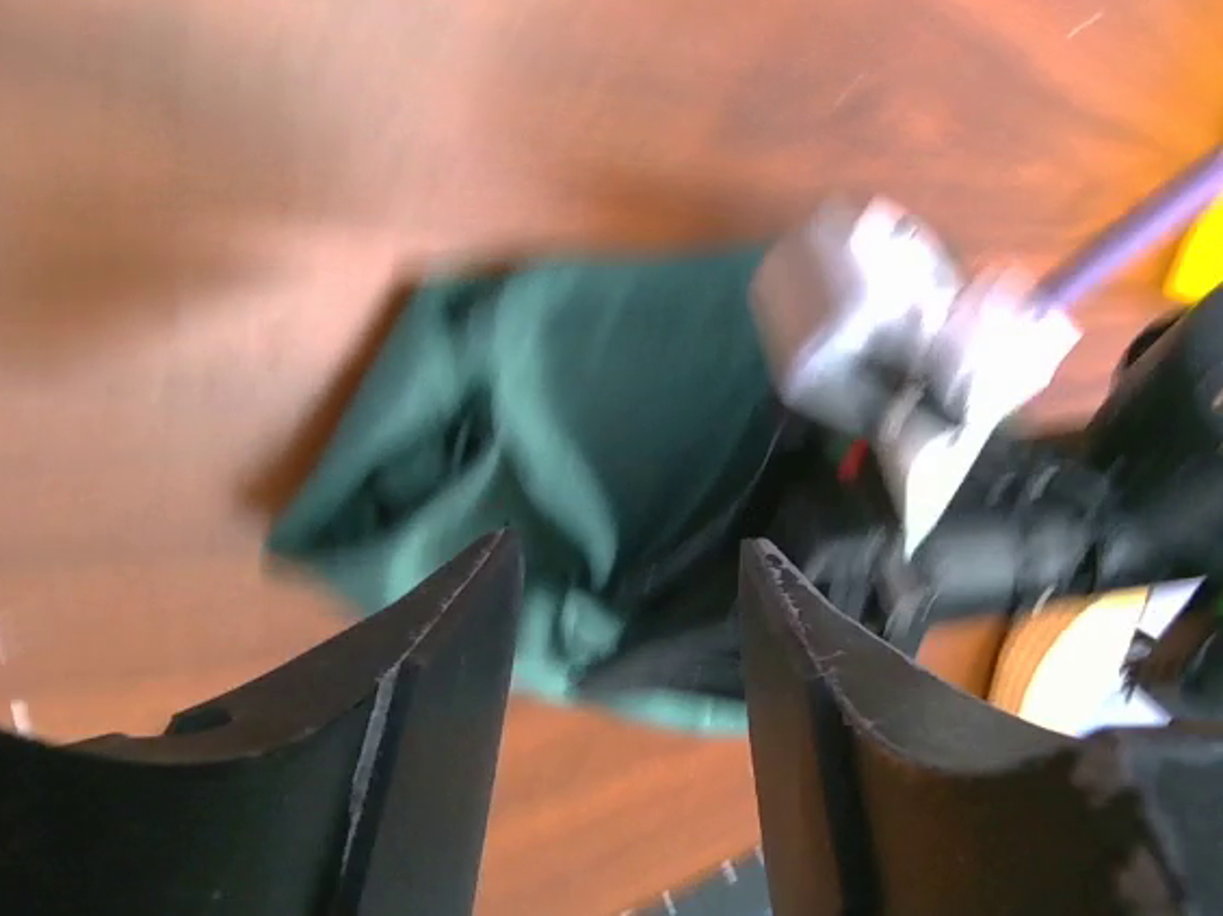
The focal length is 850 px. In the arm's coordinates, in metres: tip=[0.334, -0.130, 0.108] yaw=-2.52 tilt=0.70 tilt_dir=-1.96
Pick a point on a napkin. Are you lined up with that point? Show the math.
Napkin: pixel (553, 416)
Going straight down, the gripper lands at: (423, 365)
Error right in the image ≈ 0.038 m
Error up in the image ≈ -0.028 m
Image right, in the arm's axes = (cos(yaw), sin(yaw)) = (cos(-2.52), sin(-2.52)) = (-0.813, -0.582)
Image up, in the arm's axes = (-sin(yaw), cos(yaw)) = (0.582, -0.813)
Move = error right · image right + error up · image up = 0.038 · (-0.813, -0.582) + (-0.028) · (0.582, -0.813) = (-0.047, 0.001) m
Target = tip + move = (0.334, -0.130) + (-0.047, 0.001) = (0.287, -0.129) m
Distance to move = √((-0.047)² + 0.001²) = 0.047 m
Lined up (within 0.02 m)? 0.047 ≥ 0.02, so no
